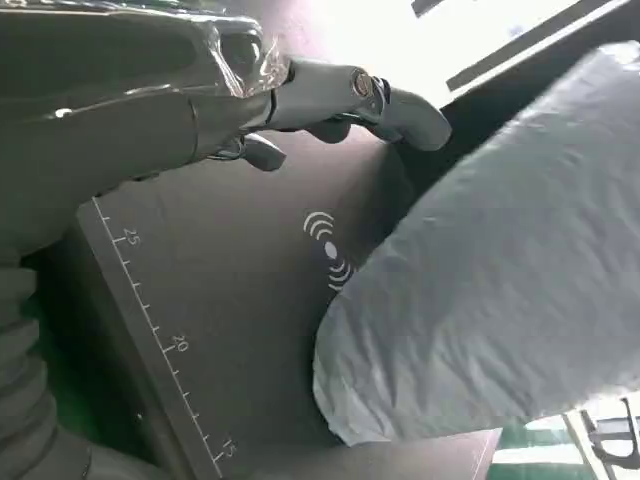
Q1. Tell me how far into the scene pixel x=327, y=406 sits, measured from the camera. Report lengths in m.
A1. 0.218m.

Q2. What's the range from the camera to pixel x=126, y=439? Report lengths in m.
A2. 0.165m.

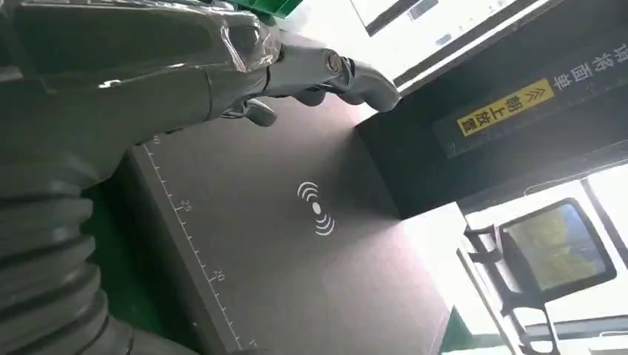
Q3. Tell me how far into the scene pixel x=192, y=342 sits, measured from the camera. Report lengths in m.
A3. 0.181m.

